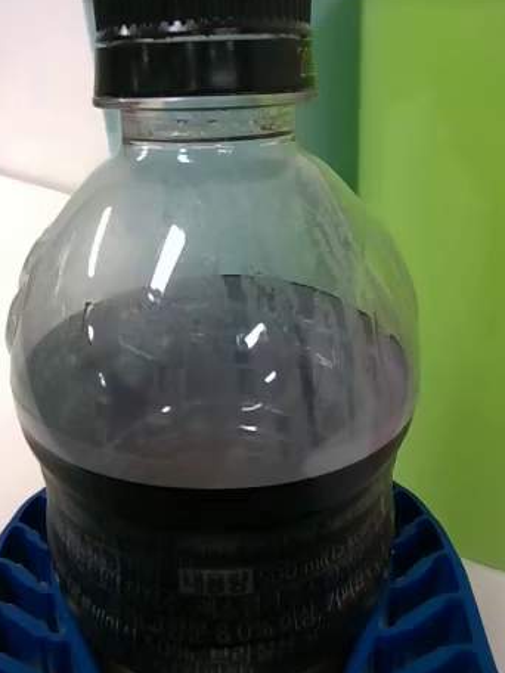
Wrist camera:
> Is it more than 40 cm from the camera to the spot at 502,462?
no
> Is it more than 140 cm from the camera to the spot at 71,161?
no
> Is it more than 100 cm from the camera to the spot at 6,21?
no
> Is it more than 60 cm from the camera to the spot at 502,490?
no
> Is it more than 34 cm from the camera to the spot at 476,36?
no
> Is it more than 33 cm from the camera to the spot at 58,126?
yes
